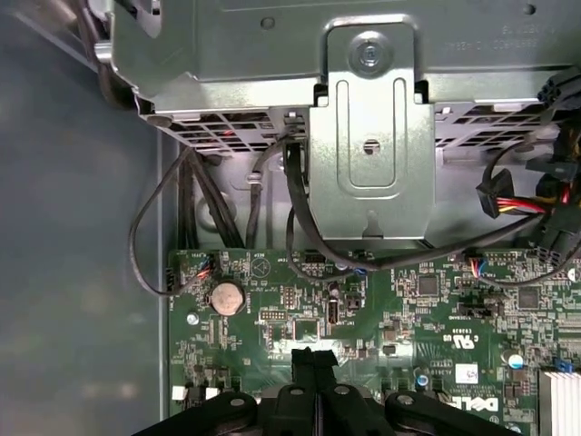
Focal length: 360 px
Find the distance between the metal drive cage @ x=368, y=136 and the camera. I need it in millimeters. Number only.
140

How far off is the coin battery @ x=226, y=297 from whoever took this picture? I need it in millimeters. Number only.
221

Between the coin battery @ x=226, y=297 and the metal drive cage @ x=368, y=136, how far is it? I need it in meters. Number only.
0.134

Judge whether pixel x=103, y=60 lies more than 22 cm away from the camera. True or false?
False

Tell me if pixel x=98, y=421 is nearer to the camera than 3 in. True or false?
False

